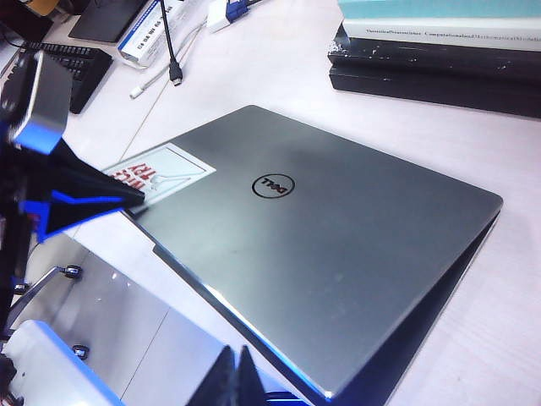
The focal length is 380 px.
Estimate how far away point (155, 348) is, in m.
1.428
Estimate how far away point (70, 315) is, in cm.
171.7
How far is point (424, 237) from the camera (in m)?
0.278
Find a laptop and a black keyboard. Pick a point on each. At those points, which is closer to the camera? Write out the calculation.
Laptop: at (331, 247), depth ≈ 27.6 cm
Black keyboard: at (87, 63), depth ≈ 75.4 cm
Depths: 27.6 < 75.4
Closer to the camera: laptop
